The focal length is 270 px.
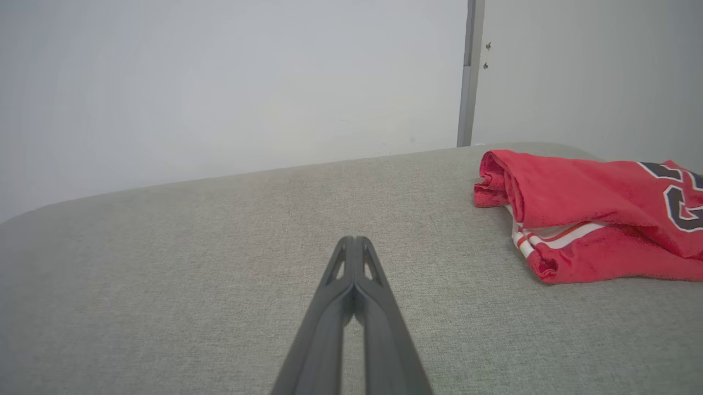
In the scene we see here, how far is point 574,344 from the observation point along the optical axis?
16.8 cm

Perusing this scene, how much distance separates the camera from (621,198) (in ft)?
0.76

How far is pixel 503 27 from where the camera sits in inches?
21.51

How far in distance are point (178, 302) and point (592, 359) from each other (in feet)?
1.02

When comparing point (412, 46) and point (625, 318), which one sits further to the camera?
point (412, 46)

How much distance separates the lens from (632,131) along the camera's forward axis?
66.9cm

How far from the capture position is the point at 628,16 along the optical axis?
53.5 centimetres

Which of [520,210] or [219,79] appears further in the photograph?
[219,79]

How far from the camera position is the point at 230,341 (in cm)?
20.1

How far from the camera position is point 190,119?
57.2cm

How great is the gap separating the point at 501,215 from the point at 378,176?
15.6cm

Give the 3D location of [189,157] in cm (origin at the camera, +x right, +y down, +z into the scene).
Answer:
(-36.8, -9.4, 61.3)

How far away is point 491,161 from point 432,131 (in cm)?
34.2

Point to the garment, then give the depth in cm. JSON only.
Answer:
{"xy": [581, 192], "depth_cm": 23.5}

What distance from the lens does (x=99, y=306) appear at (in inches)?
9.78

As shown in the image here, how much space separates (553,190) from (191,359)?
12.86 inches

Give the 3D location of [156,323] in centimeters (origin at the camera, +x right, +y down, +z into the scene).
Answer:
(-16.4, 10.6, 22.3)
